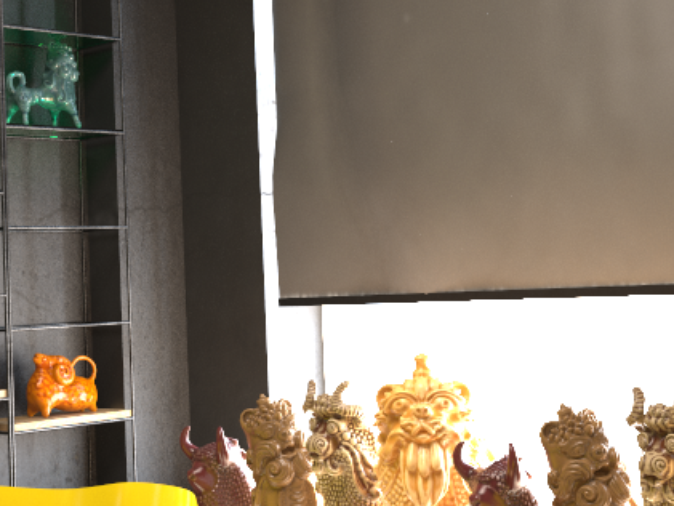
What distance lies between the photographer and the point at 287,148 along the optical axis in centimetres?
496

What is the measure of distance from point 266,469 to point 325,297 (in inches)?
35.9

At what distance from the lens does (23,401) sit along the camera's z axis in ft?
16.6

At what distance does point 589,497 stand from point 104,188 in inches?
99.0

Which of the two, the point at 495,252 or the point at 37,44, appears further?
the point at 37,44

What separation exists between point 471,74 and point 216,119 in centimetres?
120

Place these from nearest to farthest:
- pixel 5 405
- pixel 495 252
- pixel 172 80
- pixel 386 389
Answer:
pixel 386 389, pixel 495 252, pixel 5 405, pixel 172 80

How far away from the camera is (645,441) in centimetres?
321

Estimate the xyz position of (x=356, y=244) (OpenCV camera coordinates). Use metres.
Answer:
(0.07, -0.03, 4.74)

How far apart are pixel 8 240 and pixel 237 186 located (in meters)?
0.86

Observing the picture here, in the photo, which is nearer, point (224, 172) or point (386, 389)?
point (386, 389)

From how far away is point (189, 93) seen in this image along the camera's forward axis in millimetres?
5325

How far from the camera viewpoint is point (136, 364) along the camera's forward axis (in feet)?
17.0

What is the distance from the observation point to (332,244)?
4.81 m

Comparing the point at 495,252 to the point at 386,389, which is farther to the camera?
the point at 495,252

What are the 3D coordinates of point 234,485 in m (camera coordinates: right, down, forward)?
(-0.30, 0.69, 4.24)

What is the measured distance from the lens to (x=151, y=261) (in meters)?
5.25

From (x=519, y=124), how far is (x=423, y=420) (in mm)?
1081

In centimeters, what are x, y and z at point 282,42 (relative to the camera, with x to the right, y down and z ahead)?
(-19, -74, 498)

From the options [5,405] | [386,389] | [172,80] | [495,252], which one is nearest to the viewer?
[386,389]

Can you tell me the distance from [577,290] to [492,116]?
2.00 ft

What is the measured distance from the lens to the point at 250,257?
5100 millimetres

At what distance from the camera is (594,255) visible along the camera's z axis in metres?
4.07
